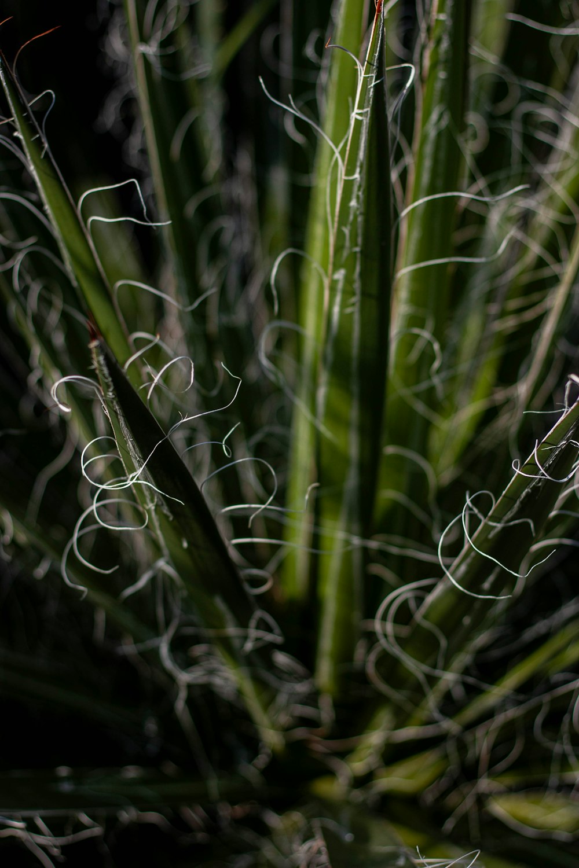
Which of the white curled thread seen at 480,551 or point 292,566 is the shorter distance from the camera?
the white curled thread seen at 480,551
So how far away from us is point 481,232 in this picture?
roughly 0.560 meters
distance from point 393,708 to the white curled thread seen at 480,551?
roughly 0.149 meters
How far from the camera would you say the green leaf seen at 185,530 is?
roughly 0.393 meters
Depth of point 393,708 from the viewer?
roughly 0.506 meters
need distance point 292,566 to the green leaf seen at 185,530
roughly 0.144 meters
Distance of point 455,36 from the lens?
roughly 0.399 meters
